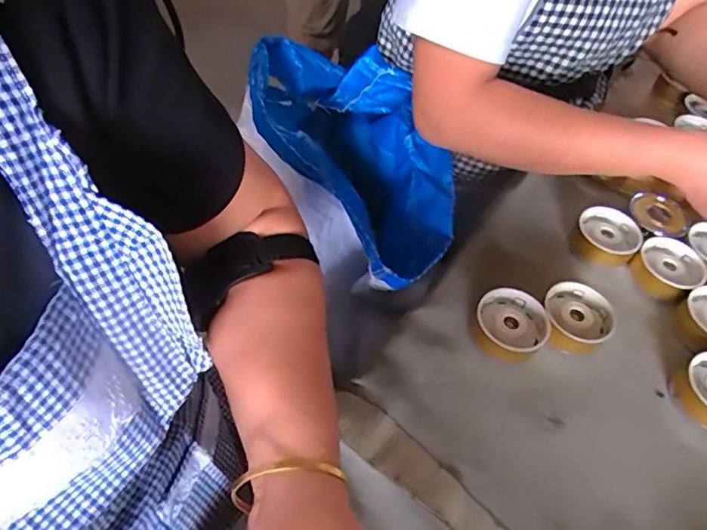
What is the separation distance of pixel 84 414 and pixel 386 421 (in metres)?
0.267

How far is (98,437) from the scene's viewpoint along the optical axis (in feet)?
0.774

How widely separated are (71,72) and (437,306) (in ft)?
1.270

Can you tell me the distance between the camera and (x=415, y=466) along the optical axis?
418 mm

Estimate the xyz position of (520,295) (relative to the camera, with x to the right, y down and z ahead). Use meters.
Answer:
(0.164, 0.030, 0.508)

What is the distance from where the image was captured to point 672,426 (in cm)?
47.7

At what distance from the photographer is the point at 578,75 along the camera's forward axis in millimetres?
624

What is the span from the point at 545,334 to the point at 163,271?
0.368 m

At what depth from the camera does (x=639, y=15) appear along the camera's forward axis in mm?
570

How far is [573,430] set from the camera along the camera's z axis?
18.22 inches

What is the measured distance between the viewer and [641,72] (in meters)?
0.813

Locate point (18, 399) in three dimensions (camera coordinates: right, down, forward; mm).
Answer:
(-129, 52, 199)

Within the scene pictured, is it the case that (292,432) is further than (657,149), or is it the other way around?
(657,149)

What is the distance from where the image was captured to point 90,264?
229mm

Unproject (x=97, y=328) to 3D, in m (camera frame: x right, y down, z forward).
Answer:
(-0.119, 0.030, 0.240)

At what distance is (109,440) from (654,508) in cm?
43.0

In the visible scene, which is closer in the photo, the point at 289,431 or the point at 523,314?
the point at 289,431

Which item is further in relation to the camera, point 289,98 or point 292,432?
point 289,98

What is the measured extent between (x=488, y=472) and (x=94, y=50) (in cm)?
40.2

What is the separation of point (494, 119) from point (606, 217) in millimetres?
198

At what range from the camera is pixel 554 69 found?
1.961 ft

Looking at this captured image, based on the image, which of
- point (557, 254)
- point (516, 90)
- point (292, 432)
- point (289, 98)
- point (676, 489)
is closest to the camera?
point (292, 432)

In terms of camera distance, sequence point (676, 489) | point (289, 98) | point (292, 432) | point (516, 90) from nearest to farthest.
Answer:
1. point (292, 432)
2. point (676, 489)
3. point (516, 90)
4. point (289, 98)
